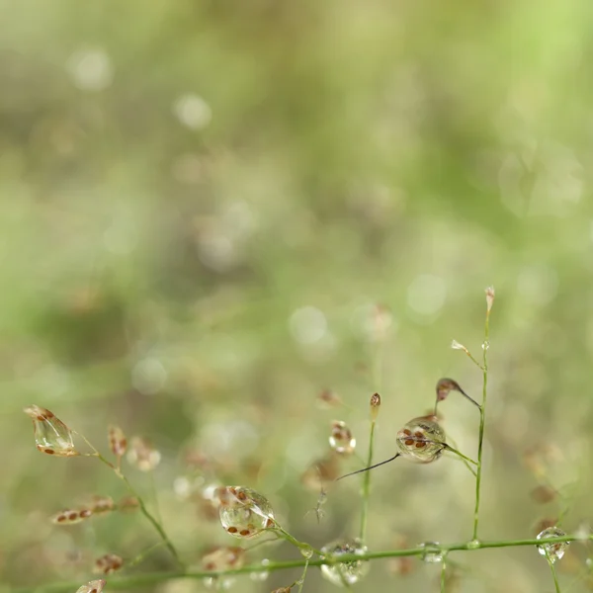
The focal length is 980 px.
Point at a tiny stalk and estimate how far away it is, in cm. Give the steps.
Pixel: (482, 405)
Edges: (474, 538), (490, 287)
Span in pixels = sqrt((490 - 474)**2 + (538 - 287)**2) = 252 px
Physical span ~ 1.6 cm
Depth = focal length * physical span / span in pixels = 980 * 1.6 / 252 = 6.2 cm
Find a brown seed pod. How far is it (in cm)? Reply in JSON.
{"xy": [50, 433], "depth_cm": 6.5}
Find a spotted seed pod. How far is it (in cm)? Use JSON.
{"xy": [244, 512], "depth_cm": 6.4}
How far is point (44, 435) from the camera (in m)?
0.065
